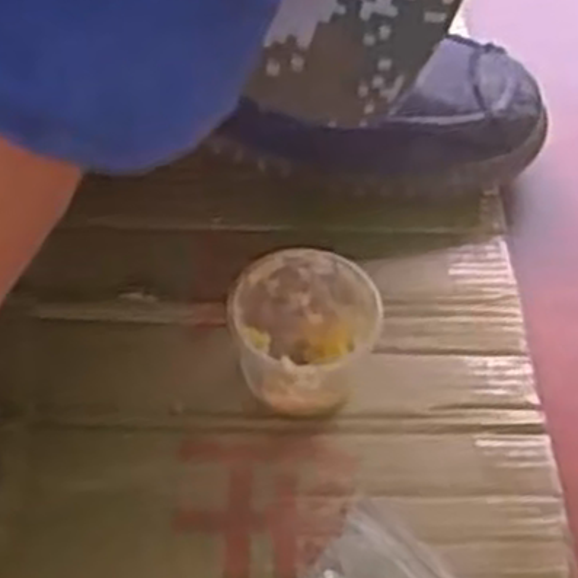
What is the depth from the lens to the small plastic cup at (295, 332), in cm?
41.3
